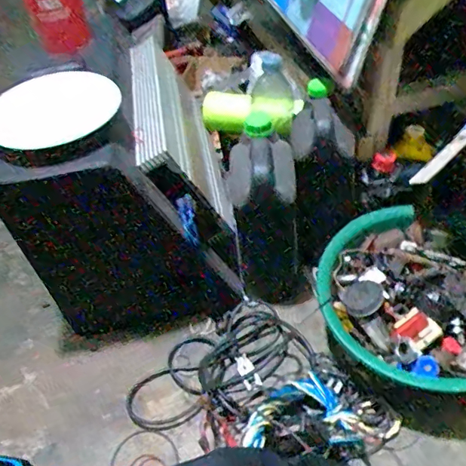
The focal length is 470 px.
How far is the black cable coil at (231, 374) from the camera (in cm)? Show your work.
Endpoints: (133, 423), (294, 327)
Real size ≈ 34.0 cm
Size in the image = √((294 - 133)² + (423 - 327)²) = 187 px
Depth = focal length × real size / size in the image = 470 × 34.0 / 187 = 85.5 cm
